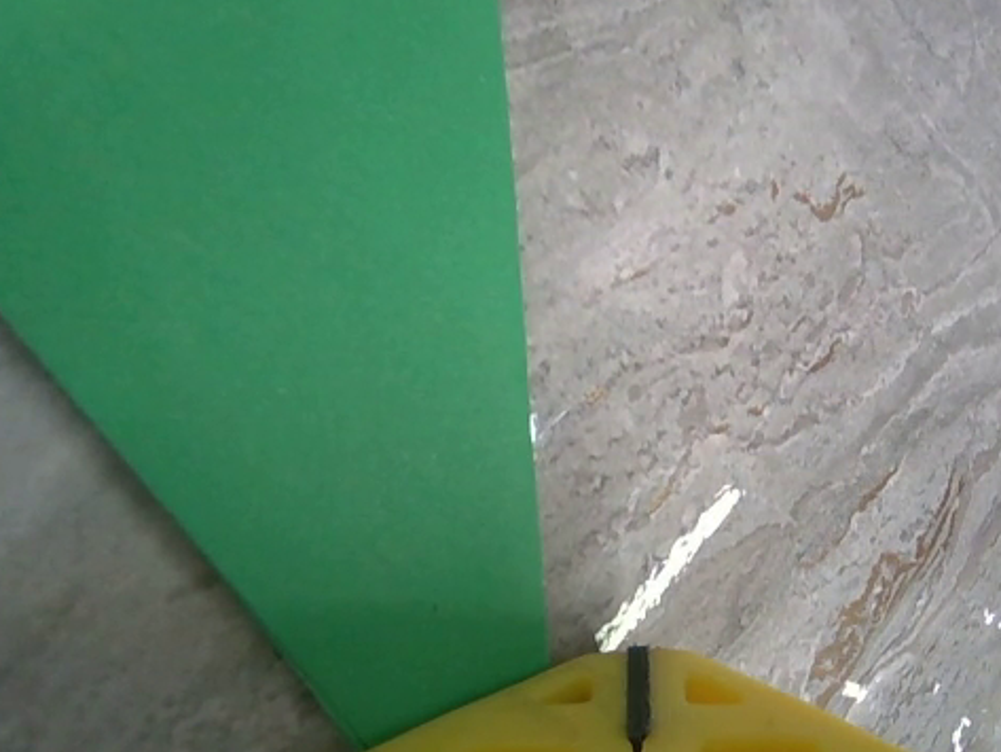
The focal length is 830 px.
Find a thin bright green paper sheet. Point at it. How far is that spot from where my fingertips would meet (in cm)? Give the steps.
Where the fingertips would meet: pixel (633, 701), depth ≈ 9.3 cm
Thin bright green paper sheet: pixel (223, 166), depth ≈ 5.8 cm
Ahead = object depth − fingertip depth = 5.8 − 9.3 = -3.5 cm
Right of the fingertips ≈ -2.9 cm
Down from the fingertips ≈ -5.1 cm
Total distance = √(ahead² + right² + down²) = √((-3.5)² + (-2.9)² + (-5.1)²) = 6.8 cm
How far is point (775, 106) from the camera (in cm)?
10.3
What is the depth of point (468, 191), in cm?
7.2
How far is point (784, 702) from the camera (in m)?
0.076
